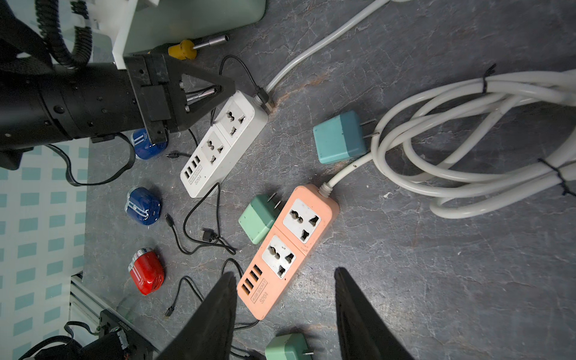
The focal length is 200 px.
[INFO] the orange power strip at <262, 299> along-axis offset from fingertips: 8.9 cm.
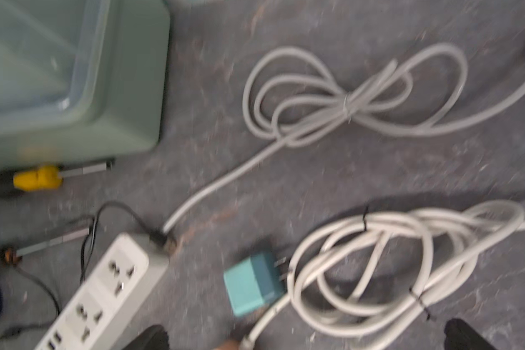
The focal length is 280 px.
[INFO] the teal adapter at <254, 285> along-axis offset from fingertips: 13.0 cm.
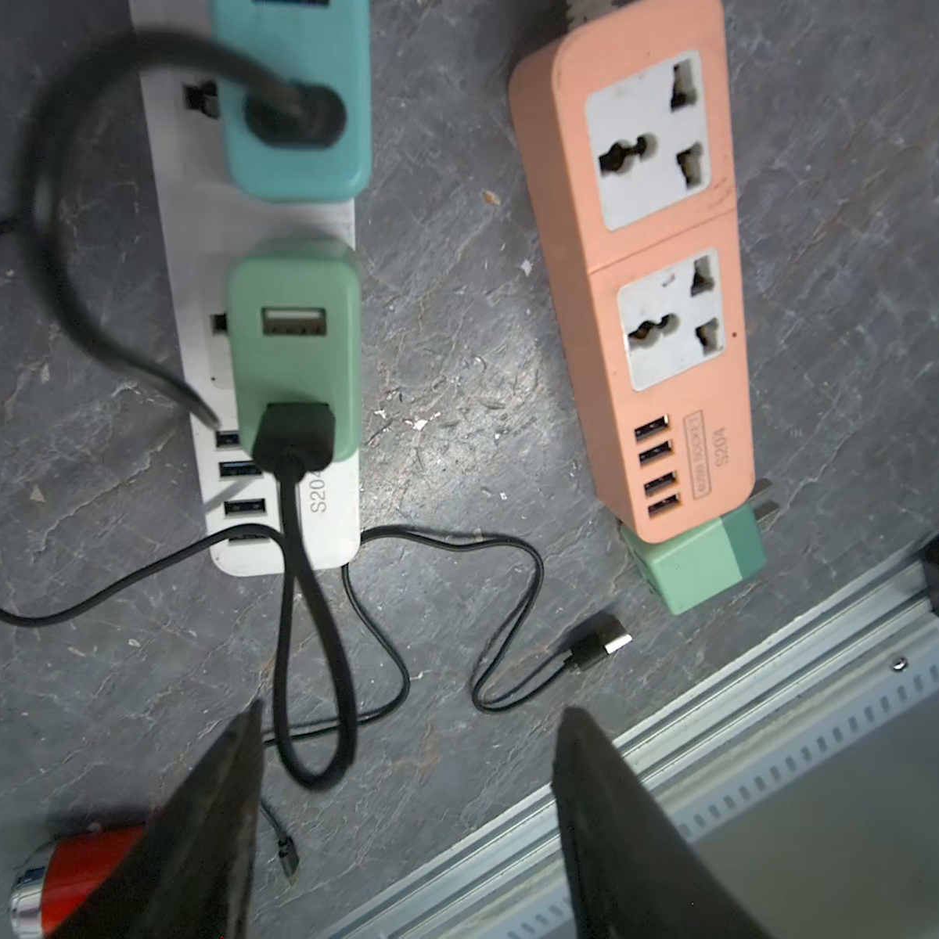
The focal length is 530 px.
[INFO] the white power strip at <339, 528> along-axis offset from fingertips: 8.0 cm.
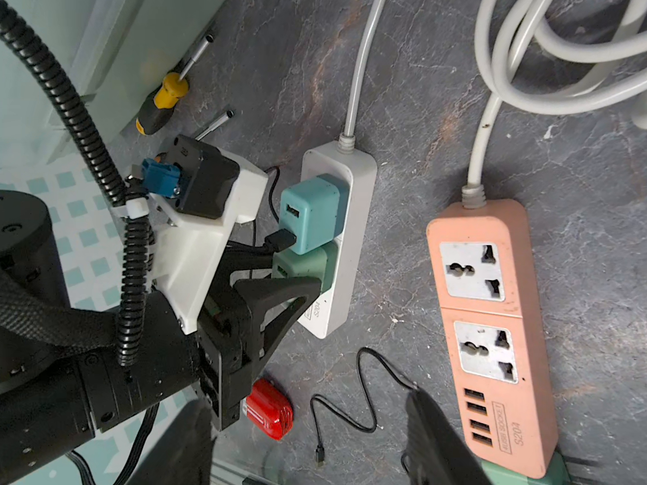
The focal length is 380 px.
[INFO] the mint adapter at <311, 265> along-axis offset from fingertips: 17.9 cm.
